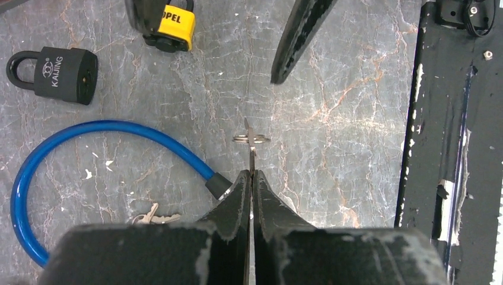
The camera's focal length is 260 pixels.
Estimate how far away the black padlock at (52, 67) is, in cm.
27.0
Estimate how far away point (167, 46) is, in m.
0.272
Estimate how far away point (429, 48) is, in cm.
30.4
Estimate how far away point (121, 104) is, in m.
0.287
